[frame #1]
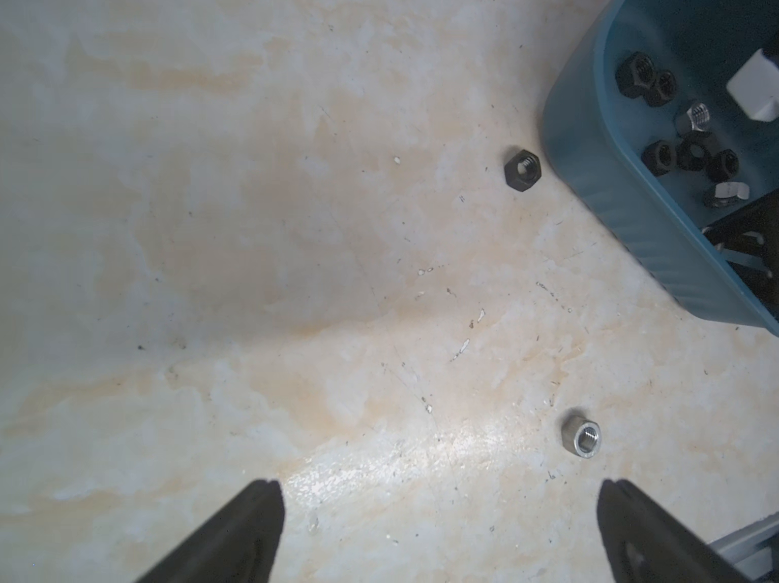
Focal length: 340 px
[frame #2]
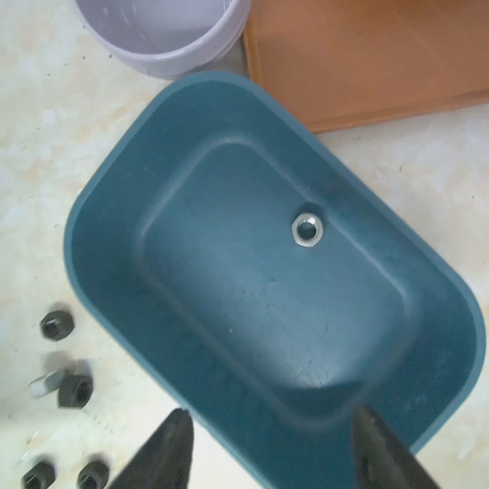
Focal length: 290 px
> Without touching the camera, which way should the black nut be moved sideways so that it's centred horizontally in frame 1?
Left
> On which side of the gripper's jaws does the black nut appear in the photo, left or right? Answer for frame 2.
Left
